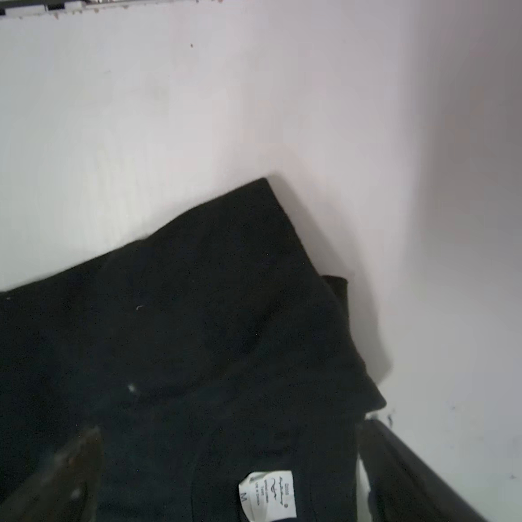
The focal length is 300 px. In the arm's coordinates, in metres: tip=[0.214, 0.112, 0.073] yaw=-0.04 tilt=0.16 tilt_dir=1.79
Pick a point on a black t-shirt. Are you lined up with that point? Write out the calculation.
Black t-shirt: at (182, 344)
Going straight down, the gripper lands at: (240, 342)
Error right in the image ≈ -0.028 m
Error up in the image ≈ -0.002 m
Image right, in the arm's axes = (cos(yaw), sin(yaw)) = (cos(-0.04), sin(-0.04)) = (0.999, -0.040)
Image up, in the arm's axes = (-sin(yaw), cos(yaw)) = (0.040, 0.999)
Move = error right * image right + error up * image up = -0.028 * (0.999, -0.040) + (-0.002) * (0.040, 0.999) = (-0.028, -0.001) m
New position = tip + move = (0.214, 0.112) + (-0.028, -0.001) = (0.186, 0.111) m
Distance to move = sqrt((-0.028)^2 + (-0.001)^2) = 0.028 m
Lined up (within 0.02 m)? 0.028 >= 0.02, so no
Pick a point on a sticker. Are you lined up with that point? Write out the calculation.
Sticker: at (265, 489)
Going straight down, the gripper lands at: (240, 342)
Error right in the image ≈ 0.015 m
Error up in the image ≈ -0.088 m
Image right, in the arm's axes = (cos(yaw), sin(yaw)) = (cos(-0.04), sin(-0.04)) = (0.999, -0.040)
Image up, in the arm's axes = (-sin(yaw), cos(yaw)) = (0.040, 0.999)
Move = error right * image right + error up * image up = 0.015 * (0.999, -0.040) + (-0.088) * (0.040, 0.999) = (0.011, -0.089) m
New position = tip + move = (0.214, 0.112) + (0.011, -0.089) = (0.225, 0.023) m
Distance to move = sqrt(0.011^2 + (-0.089)^2) = 0.090 m
Lined up (within 0.02 m)? 0.090 >= 0.02, so no
